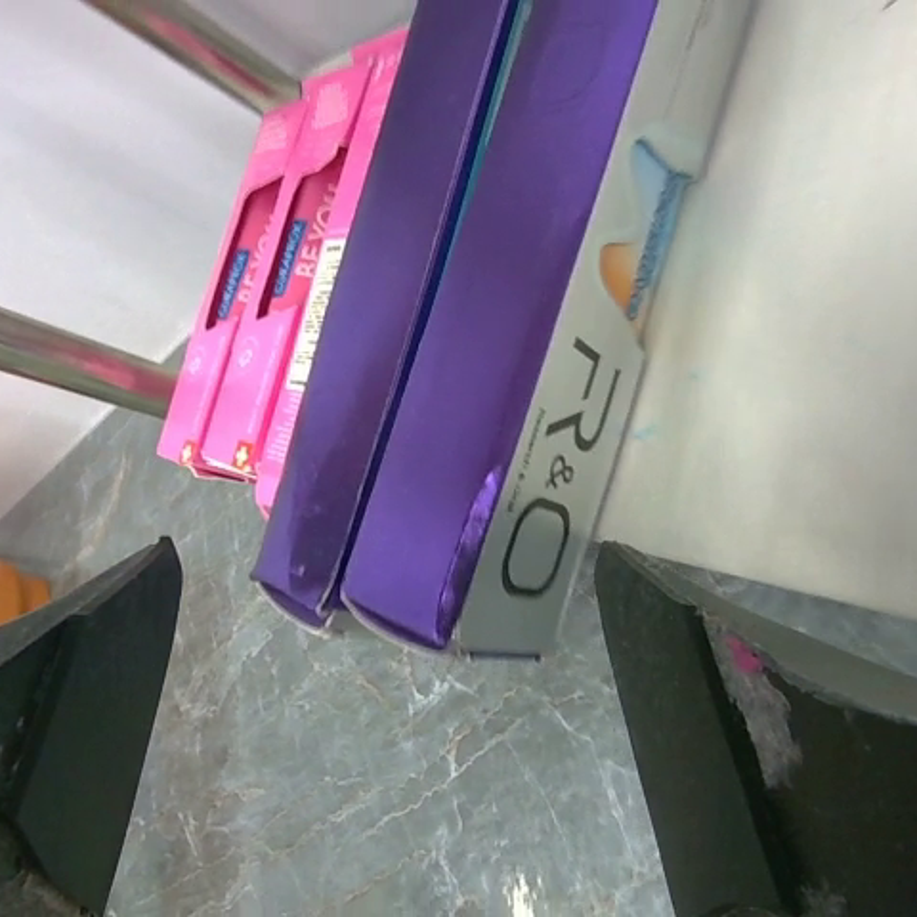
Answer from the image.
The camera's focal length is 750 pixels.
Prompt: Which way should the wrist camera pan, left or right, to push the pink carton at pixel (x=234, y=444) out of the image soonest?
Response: Right

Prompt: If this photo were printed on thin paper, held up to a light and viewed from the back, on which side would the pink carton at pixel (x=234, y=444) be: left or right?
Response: Right

